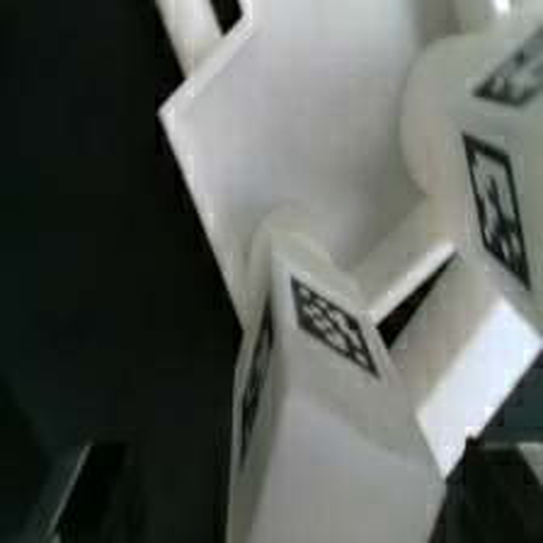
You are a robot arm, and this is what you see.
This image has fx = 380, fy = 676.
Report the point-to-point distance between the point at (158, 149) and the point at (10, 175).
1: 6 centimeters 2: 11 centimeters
1
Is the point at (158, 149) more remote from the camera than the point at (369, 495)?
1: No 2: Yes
2
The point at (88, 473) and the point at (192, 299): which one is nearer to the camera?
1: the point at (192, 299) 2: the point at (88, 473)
2
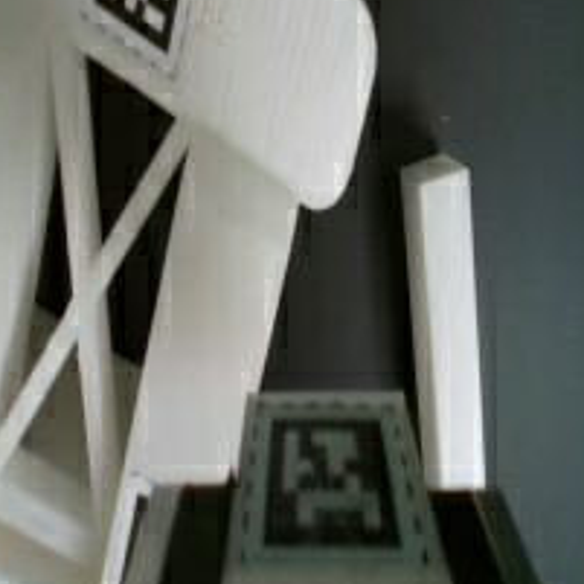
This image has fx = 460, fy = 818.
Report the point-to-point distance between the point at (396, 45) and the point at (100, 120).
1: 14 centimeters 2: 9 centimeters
1
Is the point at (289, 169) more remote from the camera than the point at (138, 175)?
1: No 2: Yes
1
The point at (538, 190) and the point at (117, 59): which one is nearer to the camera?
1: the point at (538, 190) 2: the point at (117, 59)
2
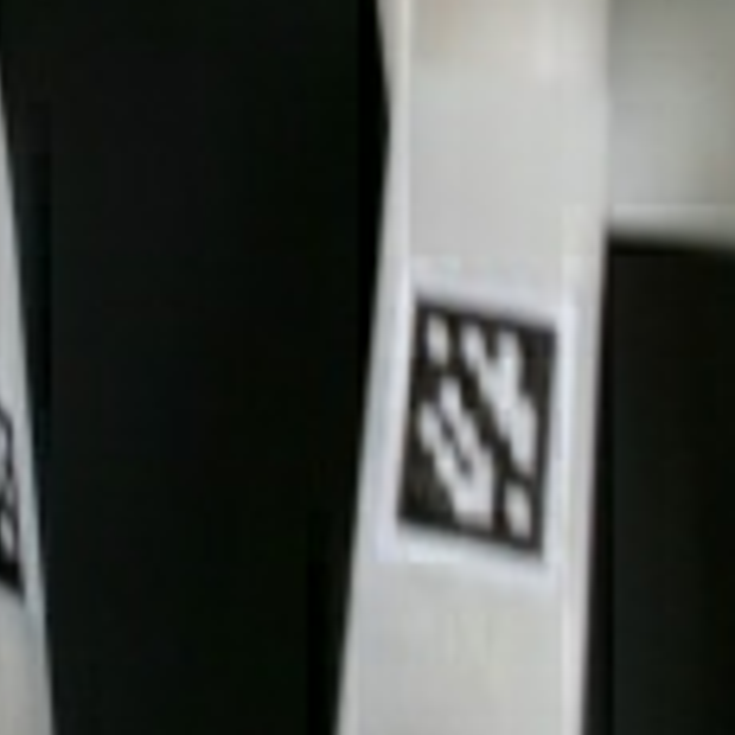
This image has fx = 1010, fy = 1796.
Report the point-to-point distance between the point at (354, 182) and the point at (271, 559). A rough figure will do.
4 centimeters.
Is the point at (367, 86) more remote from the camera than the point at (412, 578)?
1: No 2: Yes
2
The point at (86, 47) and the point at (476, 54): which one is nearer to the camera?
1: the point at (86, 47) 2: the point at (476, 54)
2
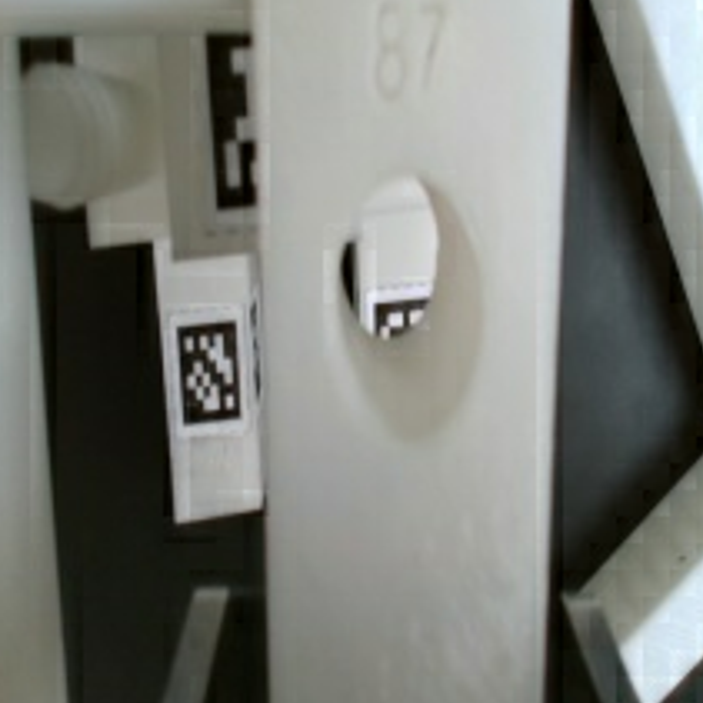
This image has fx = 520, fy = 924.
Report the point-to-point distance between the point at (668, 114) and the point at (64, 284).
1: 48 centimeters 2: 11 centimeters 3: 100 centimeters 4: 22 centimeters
4
